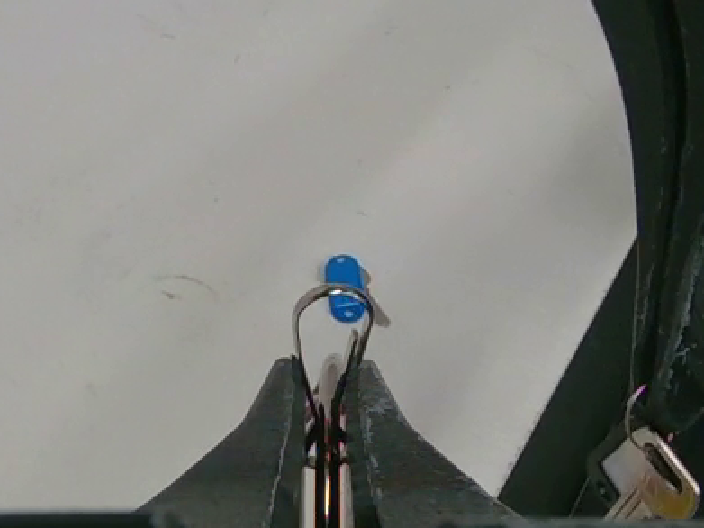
Question: Guess how far the spot at (613, 4) is from the lens. Answer in centimeters. Roughly is fine. Don't use digits.
Answer: Twenty centimetres.

Question: From this vantage point, how far off is the spot at (703, 444)? Answer in centimeters. Roughly is fine. Don't use digits.
Answer: Forty-four centimetres.

Question: Looking at this photo, is the spot at (63, 193) or the spot at (611, 370) farther from where the picture was taken?
Answer: The spot at (63, 193).

Question: The spot at (440, 17) vs the spot at (523, 226): how much deeper into the scene is the first? Answer in centimeters. Roughly is fine. Don't use digits.
Answer: Fifteen centimetres.

Question: Camera-to-spot at (501, 363) range? Answer in centimeters. Roughly is fine. Don't use digits.
Answer: Forty-seven centimetres.

Question: Estimate how far the spot at (440, 17) lies from the spot at (703, 444) in the physical scene. Answer in centimeters. Roughly is fine. Don't use digits.
Answer: Forty-two centimetres.

Question: Estimate the true distance between the spot at (63, 193) and the spot at (523, 226). Answer in centimeters. Roughly is fine. Don't use digits.
Answer: Thirty-two centimetres.

